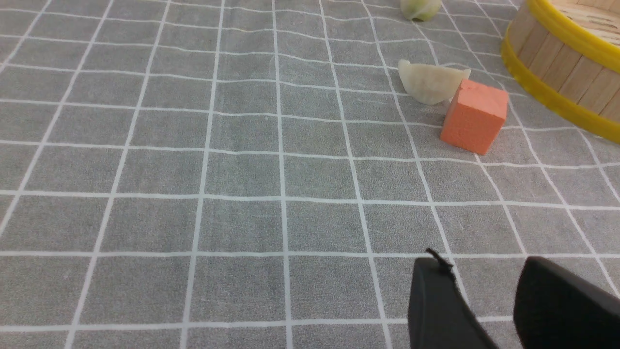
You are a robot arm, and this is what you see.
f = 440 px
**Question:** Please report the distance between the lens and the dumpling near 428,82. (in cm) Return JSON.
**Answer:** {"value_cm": 37.1}

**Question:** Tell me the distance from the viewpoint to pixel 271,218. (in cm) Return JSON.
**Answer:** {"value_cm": 25.2}

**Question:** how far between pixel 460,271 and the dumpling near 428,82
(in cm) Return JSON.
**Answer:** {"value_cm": 18.3}

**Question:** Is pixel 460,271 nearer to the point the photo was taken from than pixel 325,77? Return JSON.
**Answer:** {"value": true}

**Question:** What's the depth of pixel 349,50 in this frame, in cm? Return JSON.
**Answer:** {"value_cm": 40.2}

